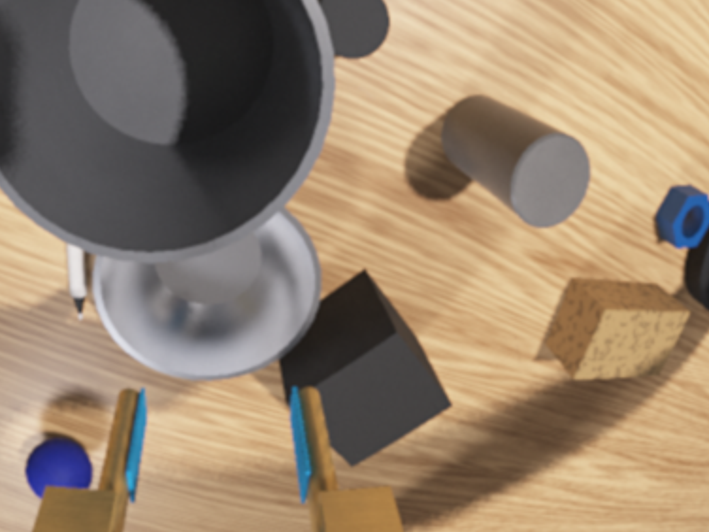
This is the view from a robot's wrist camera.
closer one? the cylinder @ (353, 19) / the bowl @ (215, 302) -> That's the cylinder.
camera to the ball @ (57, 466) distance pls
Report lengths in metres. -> The camera is 0.26 m from the ball @ (57, 466).
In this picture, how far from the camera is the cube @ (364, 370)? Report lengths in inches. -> I'd say 9 in.
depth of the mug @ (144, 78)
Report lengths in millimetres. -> Its depth is about 210 mm.
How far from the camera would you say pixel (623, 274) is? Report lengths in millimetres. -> Depth: 327 mm.
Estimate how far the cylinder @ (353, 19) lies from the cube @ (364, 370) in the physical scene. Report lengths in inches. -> Close to 5 in.
